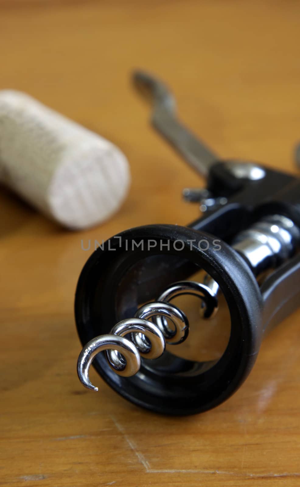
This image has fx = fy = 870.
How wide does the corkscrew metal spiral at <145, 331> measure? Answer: 1.0 cm
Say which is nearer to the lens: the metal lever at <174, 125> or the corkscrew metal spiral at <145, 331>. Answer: the corkscrew metal spiral
